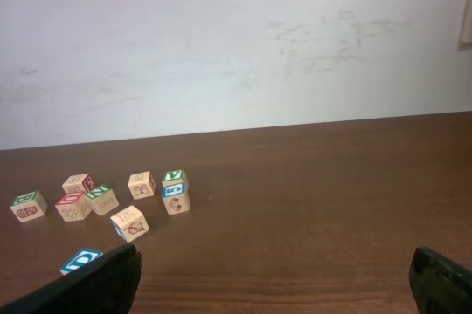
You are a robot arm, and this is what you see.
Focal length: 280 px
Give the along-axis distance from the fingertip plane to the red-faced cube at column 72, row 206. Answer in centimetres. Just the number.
25.6
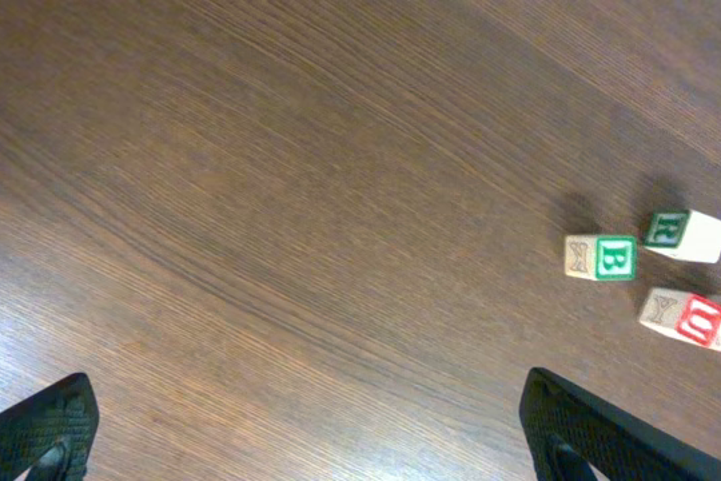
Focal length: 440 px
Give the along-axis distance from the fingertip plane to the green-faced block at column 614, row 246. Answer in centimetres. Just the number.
19.3
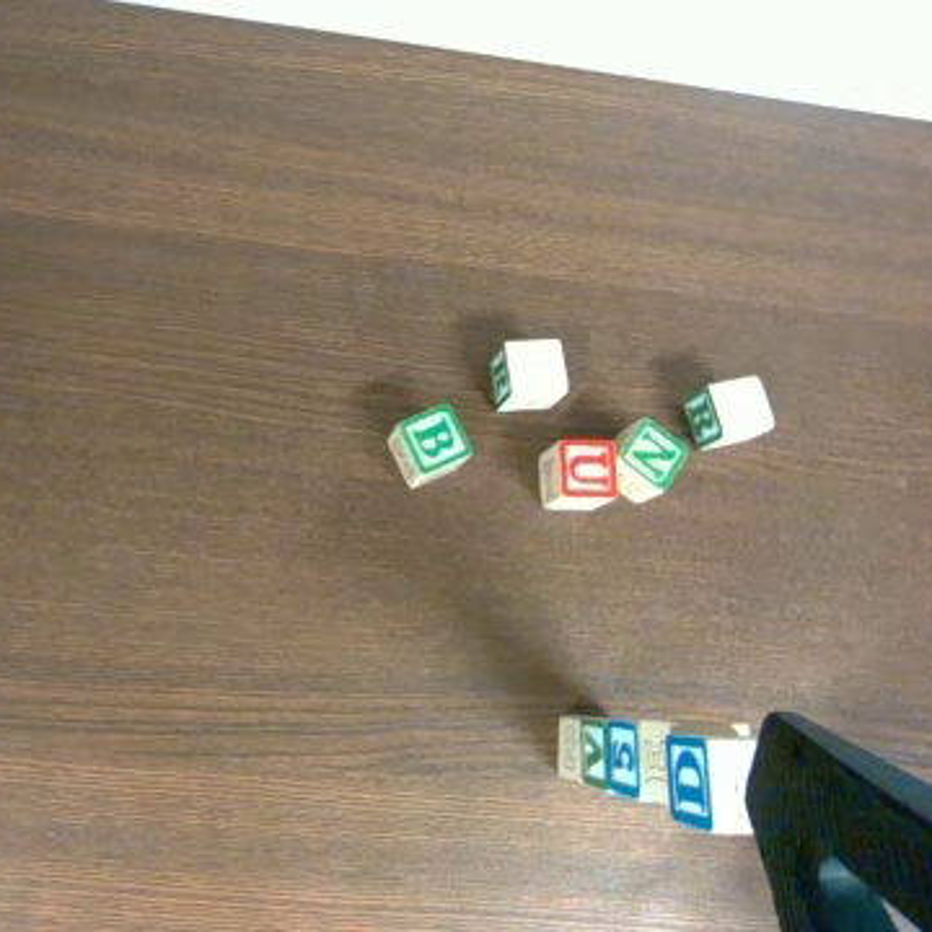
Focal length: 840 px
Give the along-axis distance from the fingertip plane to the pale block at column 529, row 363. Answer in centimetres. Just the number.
34.6
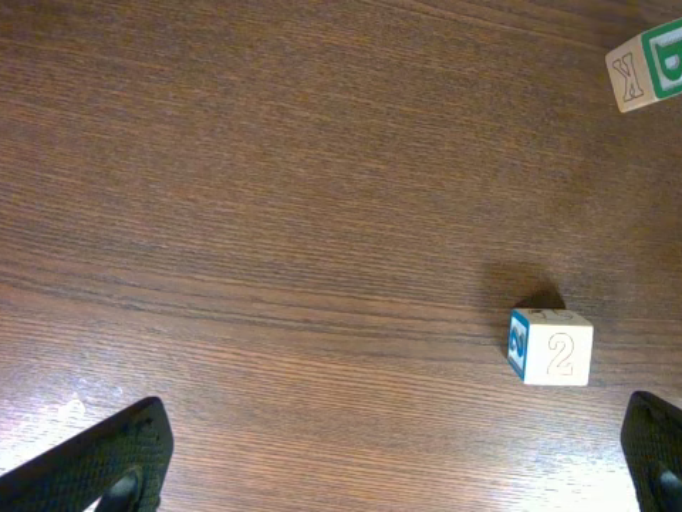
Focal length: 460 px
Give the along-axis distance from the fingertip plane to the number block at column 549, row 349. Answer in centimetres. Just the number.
10.1
